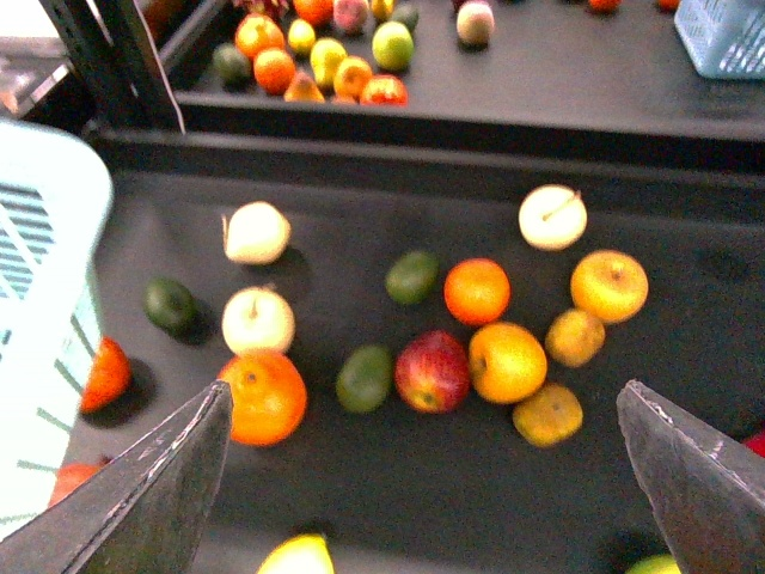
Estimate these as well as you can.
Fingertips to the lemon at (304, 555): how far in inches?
14.9
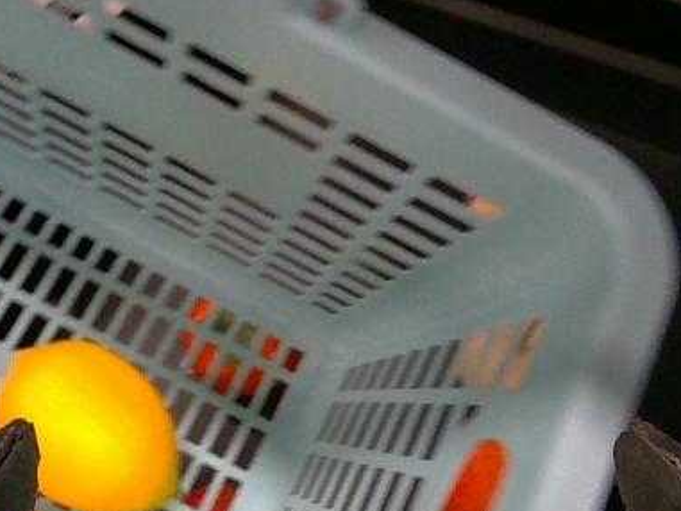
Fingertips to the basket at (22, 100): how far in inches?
10.3
